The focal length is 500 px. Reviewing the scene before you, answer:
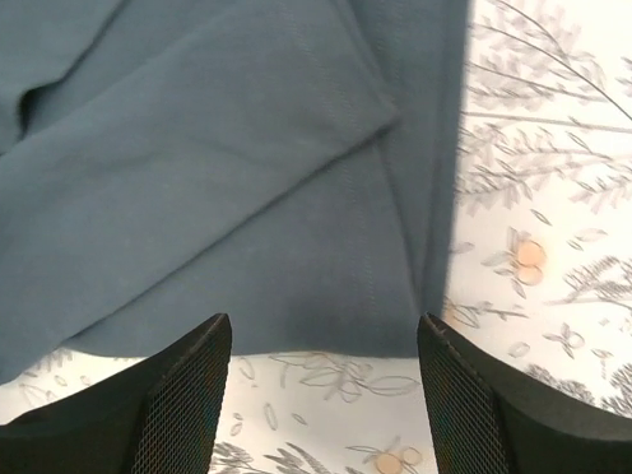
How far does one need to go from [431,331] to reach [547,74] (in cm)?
10.6

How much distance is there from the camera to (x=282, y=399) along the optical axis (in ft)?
0.720

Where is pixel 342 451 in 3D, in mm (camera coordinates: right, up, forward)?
(11, -94, 215)

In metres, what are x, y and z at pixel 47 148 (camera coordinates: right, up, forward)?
(-0.121, 0.040, 0.229)

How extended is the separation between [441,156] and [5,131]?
7.98 inches

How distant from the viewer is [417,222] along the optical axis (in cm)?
19.0

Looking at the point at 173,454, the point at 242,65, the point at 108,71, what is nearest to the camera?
the point at 173,454

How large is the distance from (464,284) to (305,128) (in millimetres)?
86

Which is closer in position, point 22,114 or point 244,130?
point 244,130

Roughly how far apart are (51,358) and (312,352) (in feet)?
0.458

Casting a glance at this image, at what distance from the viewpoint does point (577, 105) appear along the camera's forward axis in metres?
0.172

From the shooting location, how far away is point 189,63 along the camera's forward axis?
0.208 metres

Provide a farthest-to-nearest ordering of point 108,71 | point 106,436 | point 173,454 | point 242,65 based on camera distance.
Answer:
point 108,71 → point 242,65 → point 173,454 → point 106,436

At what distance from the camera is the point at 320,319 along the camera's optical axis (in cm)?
20.6

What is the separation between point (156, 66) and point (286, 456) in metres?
0.178

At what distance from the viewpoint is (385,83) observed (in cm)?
18.8

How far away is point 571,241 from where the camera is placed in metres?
0.178

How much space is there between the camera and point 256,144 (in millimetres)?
207

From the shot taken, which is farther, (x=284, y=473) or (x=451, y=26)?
(x=284, y=473)

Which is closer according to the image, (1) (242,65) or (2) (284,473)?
(1) (242,65)

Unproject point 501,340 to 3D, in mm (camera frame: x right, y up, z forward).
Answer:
(71, -40, 189)

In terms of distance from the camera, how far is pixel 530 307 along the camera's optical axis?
0.185 metres

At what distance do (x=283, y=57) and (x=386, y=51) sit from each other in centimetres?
3.9
